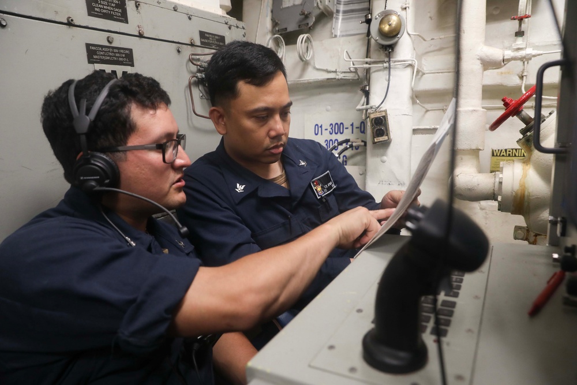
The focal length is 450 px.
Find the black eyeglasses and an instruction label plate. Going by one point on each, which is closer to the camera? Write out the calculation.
Black eyeglasses: pixel (164, 146), depth ≈ 75.4 cm
Instruction label plate: pixel (109, 55), depth ≈ 98.2 cm
Depths: 75.4 < 98.2
Answer: black eyeglasses
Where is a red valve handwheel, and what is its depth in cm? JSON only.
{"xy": [512, 108], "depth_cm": 97.2}
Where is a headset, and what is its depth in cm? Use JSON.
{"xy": [100, 163], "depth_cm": 66.5}
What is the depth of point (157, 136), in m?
0.752
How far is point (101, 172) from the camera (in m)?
0.665
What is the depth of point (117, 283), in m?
0.557
